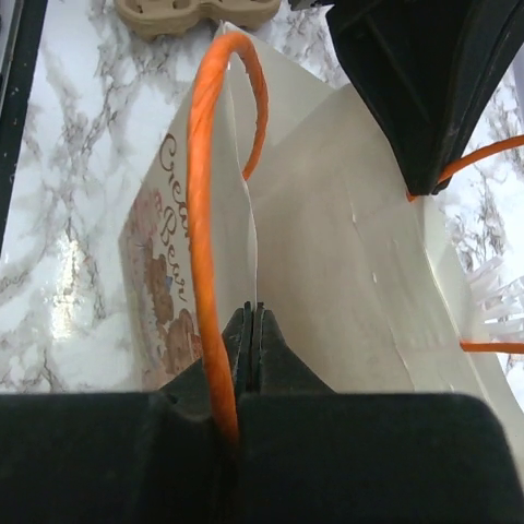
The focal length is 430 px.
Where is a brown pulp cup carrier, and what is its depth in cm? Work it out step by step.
Location: (153, 19)
Opposite edges: (122, 19), (268, 19)
Apparent span = 268 - 122 = 146 px
True span ≈ 18.5 cm
Distance from the camera = focal length × true span / apparent span = 430 × 18.5 / 146 = 54.5 cm
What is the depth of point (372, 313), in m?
0.240
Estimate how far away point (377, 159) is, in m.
0.220
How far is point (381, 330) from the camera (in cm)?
23.6
